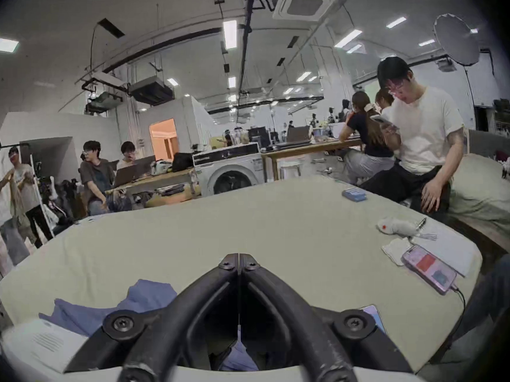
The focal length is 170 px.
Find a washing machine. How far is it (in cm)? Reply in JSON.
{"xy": [228, 168], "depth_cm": 143.3}
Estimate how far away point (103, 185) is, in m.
1.56
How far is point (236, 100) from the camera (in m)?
7.80
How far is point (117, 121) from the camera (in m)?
4.97
